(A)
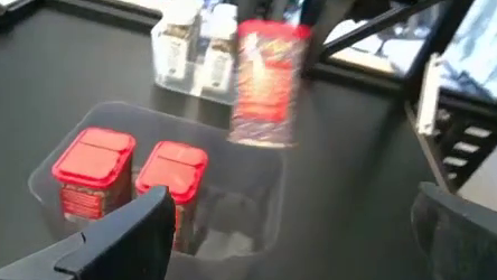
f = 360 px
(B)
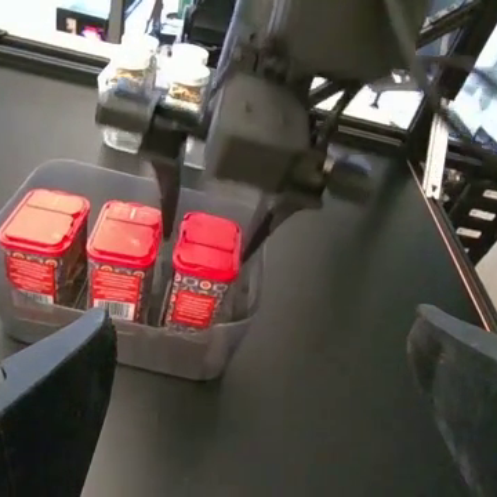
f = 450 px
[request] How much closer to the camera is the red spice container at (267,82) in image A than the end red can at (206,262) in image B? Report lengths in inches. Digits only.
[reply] 3.1
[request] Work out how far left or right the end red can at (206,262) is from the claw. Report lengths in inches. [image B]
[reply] 0.8 to the left
